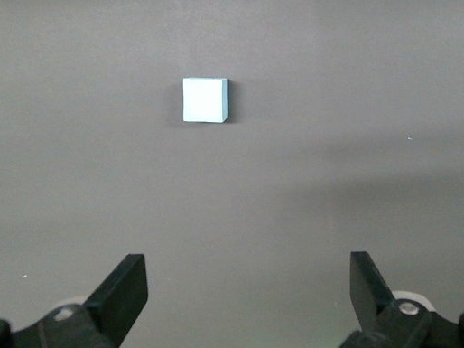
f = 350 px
[request] Is the gripper to the left of the block in the image?
[reply] no
[request] Along the approach direction, how far must the gripper still advance to reach the block, in m? Tell me briefly.
[reply] Roughly 0.350 metres.
[request] I want to point straight at the block. In my camera view, up or down? Tell me briefly.
[reply] Shift up, then it points at the block.
